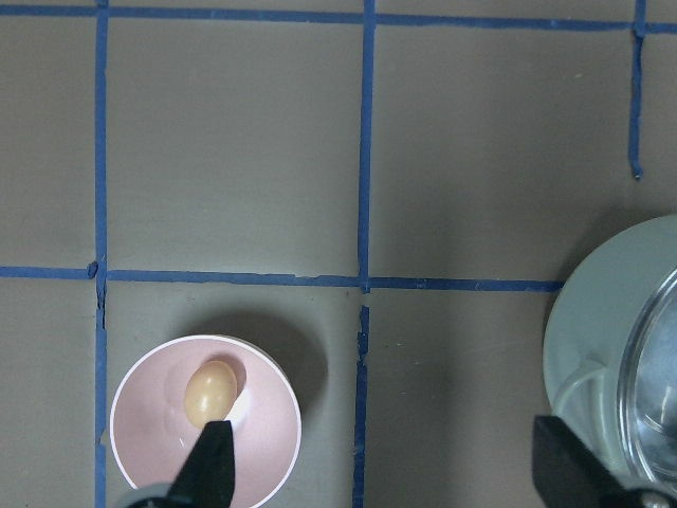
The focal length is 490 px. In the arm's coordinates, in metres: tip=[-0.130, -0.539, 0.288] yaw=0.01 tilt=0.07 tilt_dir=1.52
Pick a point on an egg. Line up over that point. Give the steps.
Egg: pixel (209, 397)
Going straight down, the gripper lands at: (353, 306)
Gap right in the image ≈ -0.125 m
Gap up in the image ≈ -0.073 m
Image right, in the arm's axes = (cos(yaw), sin(yaw)) = (cos(0.01), sin(0.01)) = (1.000, 0.010)
Image up, in the arm's axes = (-sin(yaw), cos(yaw)) = (-0.010, 1.000)
Move = gap right × image right + gap up × image up = -0.125 × (1.000, 0.010) + (-0.073) × (-0.010, 1.000) = (-0.124, -0.074) m
New position = tip + move = (-0.130, -0.539) + (-0.124, -0.074) = (-0.254, -0.613) m
Distance to move = √((-0.124)² + (-0.074)²) = 0.144 m
Lined up to begin with (within 0.02 m)? 0.144 ≥ 0.02, so no
